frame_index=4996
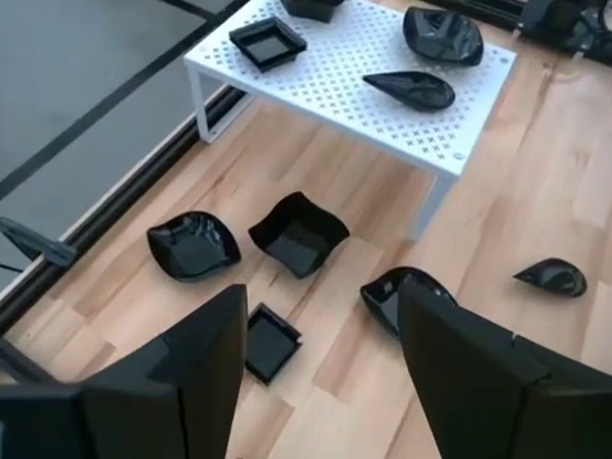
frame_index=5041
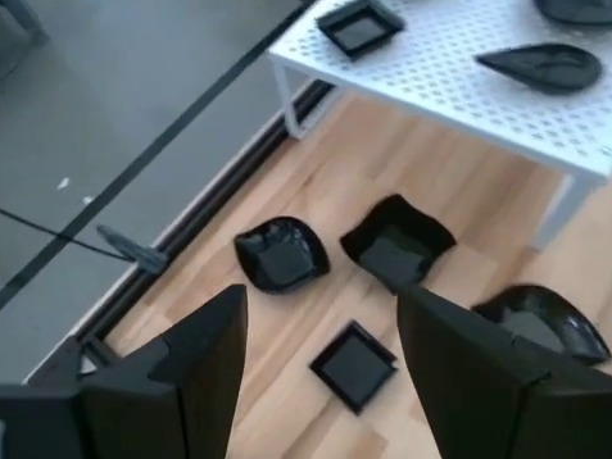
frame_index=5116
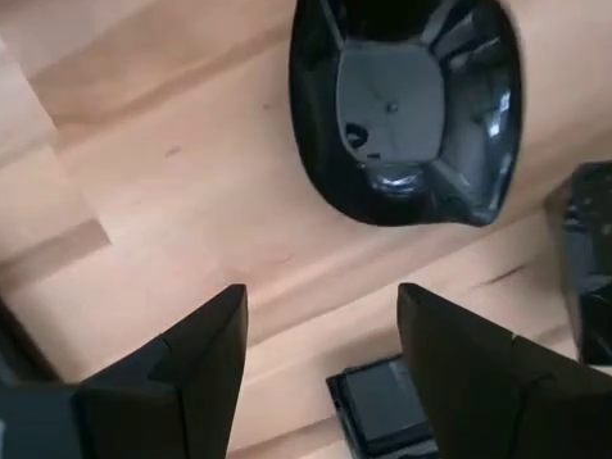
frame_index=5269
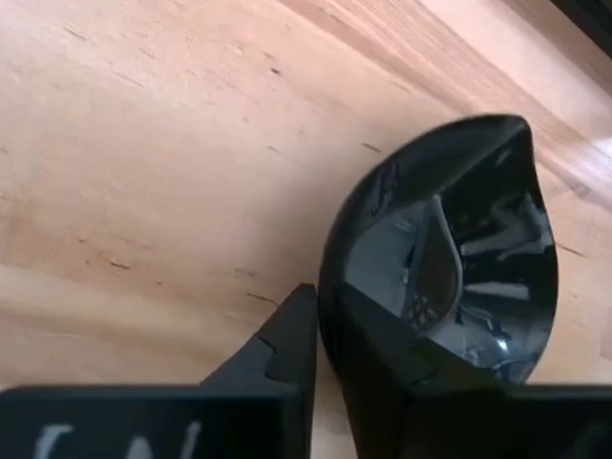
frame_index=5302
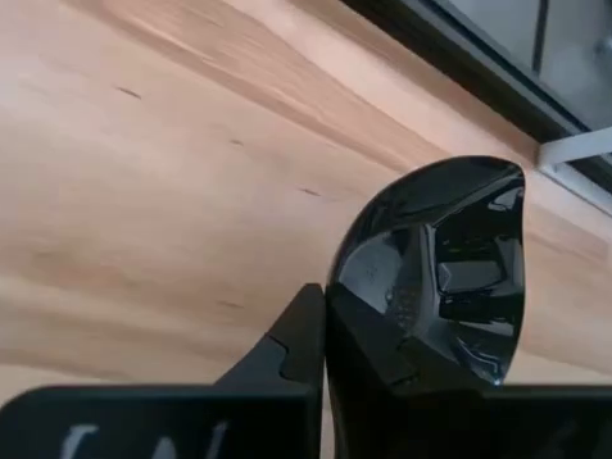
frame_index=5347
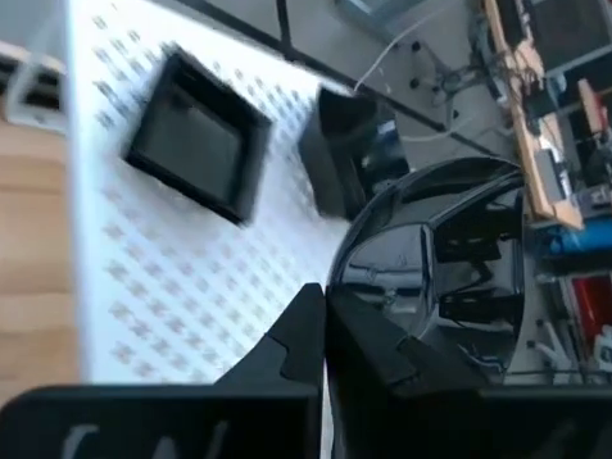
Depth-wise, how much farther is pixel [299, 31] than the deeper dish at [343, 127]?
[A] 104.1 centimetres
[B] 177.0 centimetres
[B] 177.0 centimetres
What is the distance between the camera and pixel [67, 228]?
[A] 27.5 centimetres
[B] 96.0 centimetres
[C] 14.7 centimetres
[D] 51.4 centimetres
[A] 27.5 centimetres
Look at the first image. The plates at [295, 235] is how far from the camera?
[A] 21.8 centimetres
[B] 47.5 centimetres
[B] 47.5 centimetres
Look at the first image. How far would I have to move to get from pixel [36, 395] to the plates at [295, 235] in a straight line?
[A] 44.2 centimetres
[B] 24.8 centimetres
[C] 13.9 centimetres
[A] 44.2 centimetres
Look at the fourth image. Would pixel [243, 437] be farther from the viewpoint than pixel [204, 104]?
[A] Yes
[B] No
[B] No
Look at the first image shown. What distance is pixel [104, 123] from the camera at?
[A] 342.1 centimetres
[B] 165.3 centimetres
[B] 165.3 centimetres
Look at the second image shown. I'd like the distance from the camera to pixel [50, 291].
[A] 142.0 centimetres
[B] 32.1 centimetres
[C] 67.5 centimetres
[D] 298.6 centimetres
[A] 142.0 centimetres
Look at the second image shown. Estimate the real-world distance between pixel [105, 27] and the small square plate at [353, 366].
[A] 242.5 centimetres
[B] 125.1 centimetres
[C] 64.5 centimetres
[A] 242.5 centimetres
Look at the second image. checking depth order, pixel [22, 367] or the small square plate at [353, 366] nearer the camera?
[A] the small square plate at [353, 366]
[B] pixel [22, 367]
[A] the small square plate at [353, 366]
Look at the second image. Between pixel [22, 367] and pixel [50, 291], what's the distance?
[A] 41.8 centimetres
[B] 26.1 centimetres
[B] 26.1 centimetres
